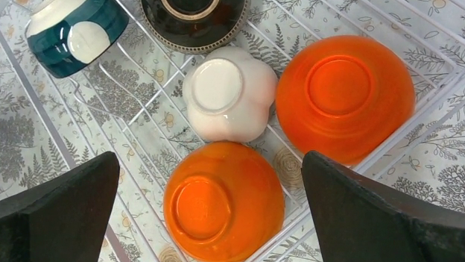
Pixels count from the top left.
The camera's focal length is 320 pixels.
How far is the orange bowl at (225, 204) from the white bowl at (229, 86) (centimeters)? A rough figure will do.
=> about 10 cm
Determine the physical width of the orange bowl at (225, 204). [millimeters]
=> about 104 mm
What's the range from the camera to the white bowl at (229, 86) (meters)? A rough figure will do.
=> about 0.29 m
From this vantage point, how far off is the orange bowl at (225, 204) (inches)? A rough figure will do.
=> about 10 in
